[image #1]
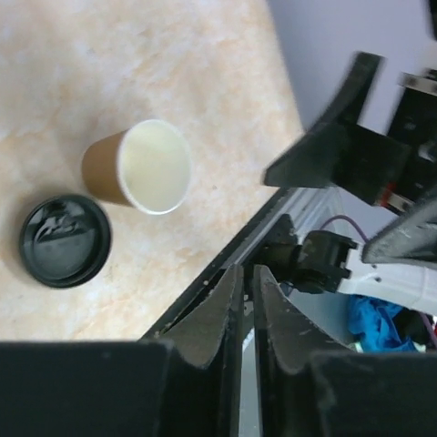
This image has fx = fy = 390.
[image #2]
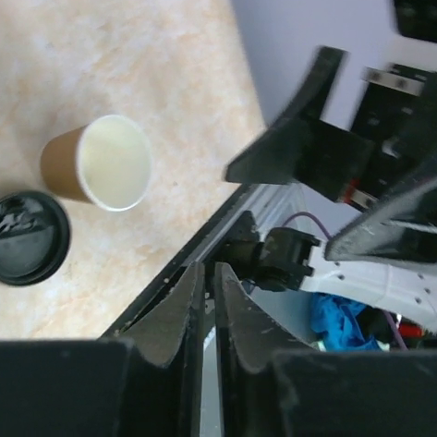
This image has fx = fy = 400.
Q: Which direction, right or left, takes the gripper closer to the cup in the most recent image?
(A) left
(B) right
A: (A) left
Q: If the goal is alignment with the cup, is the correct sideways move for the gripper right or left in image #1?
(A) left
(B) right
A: (A) left
